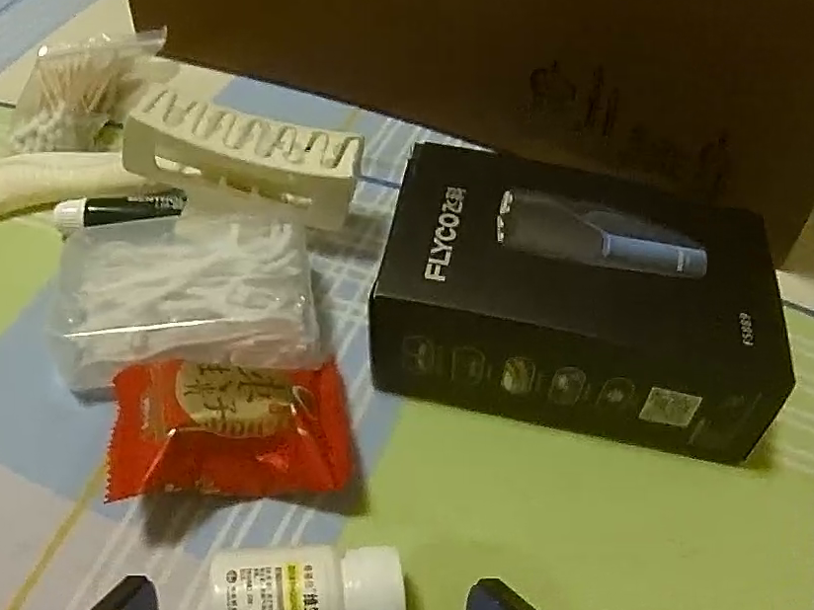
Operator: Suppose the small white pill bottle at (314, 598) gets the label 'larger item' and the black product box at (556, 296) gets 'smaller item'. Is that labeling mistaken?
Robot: yes
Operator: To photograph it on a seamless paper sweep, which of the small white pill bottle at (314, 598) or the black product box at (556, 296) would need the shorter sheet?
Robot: the small white pill bottle
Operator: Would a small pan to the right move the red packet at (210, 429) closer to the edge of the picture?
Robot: yes
